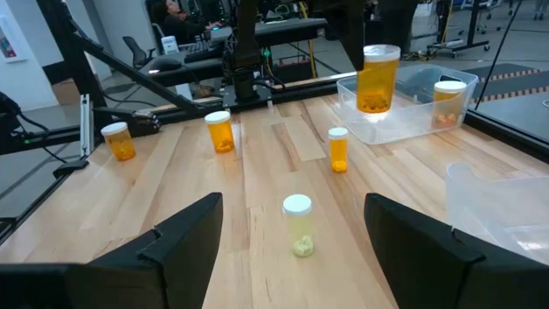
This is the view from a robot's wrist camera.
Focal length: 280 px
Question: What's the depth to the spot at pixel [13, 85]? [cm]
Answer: 399.6 cm

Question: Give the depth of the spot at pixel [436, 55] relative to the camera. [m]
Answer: 4.077 m

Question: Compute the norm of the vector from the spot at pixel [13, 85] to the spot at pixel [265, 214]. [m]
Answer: 5.301 m

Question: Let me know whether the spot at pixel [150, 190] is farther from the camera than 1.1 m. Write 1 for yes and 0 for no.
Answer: 0

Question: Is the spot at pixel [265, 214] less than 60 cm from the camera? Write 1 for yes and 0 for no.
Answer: 1

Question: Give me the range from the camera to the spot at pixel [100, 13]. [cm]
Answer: 453.9 cm

